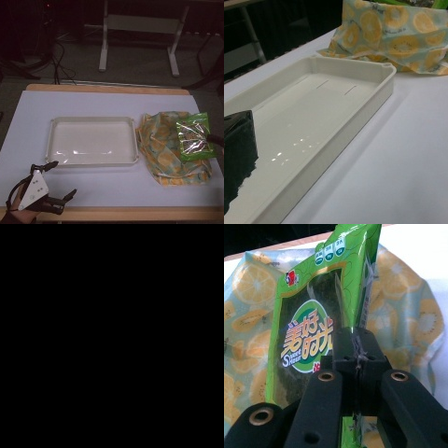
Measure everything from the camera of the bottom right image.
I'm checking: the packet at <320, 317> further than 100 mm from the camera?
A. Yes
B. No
A
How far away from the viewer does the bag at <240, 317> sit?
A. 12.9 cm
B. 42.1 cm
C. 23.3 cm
C
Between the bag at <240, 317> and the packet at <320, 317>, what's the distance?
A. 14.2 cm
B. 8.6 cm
A
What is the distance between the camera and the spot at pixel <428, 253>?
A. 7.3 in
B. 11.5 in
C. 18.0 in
B
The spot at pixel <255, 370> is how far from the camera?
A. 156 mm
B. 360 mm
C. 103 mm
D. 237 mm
D
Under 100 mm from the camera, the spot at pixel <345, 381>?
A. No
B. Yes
B
